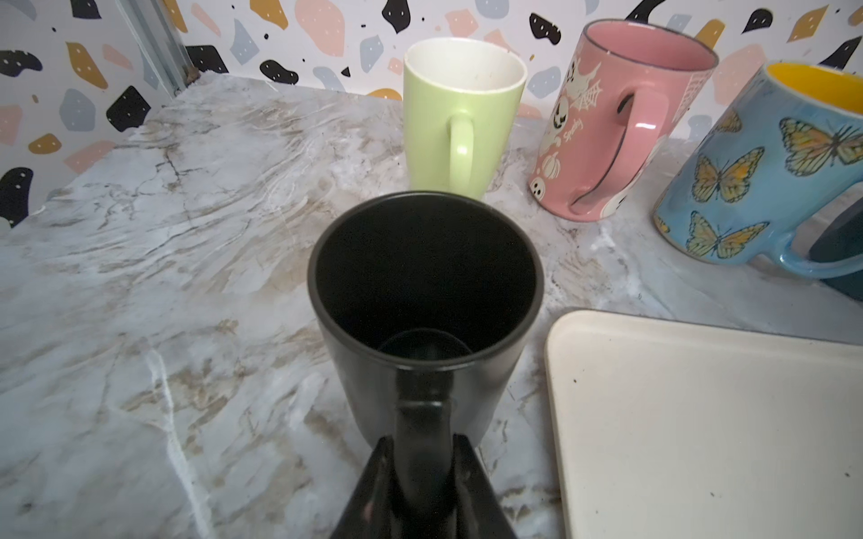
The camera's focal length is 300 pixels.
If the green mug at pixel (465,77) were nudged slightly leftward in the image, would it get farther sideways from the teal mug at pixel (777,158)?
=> yes
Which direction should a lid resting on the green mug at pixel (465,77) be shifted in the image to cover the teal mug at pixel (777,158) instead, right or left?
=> right
